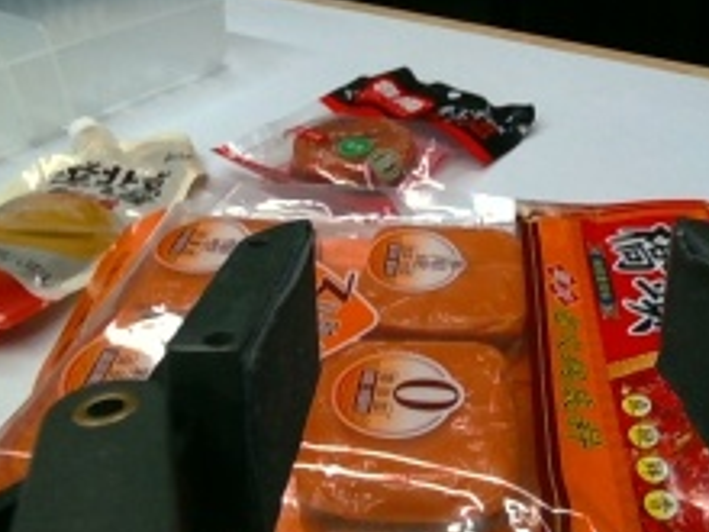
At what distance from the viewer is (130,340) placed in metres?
0.235

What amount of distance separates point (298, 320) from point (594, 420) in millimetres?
140

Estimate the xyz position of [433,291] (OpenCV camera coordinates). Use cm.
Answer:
(2.8, 0.9, 24.5)

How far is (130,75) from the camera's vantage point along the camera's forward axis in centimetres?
45.1

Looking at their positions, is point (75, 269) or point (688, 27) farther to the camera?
point (688, 27)

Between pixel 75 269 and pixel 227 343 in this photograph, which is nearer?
pixel 227 343

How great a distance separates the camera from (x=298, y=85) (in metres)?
0.474

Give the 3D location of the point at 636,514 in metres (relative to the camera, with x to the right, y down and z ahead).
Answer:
(0.072, 0.063, 0.176)

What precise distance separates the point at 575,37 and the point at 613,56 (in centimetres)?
172.2

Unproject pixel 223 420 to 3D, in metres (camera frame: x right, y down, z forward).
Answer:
(-0.013, 0.015, 0.072)

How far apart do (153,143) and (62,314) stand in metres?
0.127

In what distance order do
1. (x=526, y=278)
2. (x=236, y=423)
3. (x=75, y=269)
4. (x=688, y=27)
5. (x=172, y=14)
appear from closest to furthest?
(x=236, y=423), (x=526, y=278), (x=75, y=269), (x=172, y=14), (x=688, y=27)

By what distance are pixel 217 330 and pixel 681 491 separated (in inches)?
6.04

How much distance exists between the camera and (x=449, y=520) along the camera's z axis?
17.7 cm

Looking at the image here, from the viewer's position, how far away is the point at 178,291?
24.9 cm

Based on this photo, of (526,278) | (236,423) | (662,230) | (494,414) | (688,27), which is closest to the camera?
(236,423)

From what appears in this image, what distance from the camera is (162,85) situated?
18.62 inches

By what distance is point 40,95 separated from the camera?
410mm

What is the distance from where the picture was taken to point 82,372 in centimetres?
23.0

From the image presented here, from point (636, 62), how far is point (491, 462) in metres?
0.419

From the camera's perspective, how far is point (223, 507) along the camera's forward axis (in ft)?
0.244

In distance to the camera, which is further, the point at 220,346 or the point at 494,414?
the point at 494,414

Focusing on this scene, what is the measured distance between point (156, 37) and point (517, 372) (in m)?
0.345
